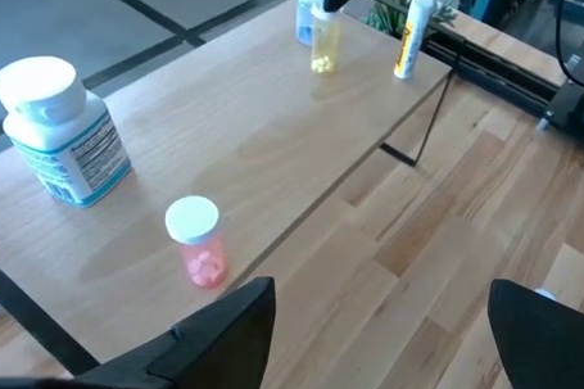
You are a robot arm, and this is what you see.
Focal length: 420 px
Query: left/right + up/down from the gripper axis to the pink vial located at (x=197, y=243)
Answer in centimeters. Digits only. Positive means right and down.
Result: [-9.1, 2.5]
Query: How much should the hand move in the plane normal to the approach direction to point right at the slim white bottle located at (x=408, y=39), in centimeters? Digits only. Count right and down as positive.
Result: [3.9, -8.7]
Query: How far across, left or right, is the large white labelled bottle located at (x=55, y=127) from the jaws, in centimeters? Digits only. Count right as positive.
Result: -17.7
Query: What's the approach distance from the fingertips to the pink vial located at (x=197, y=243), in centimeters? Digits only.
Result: 10.0
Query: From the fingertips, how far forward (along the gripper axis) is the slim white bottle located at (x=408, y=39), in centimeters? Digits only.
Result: 31.6
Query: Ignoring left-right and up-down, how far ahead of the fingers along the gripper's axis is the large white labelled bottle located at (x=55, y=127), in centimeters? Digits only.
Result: 13.8
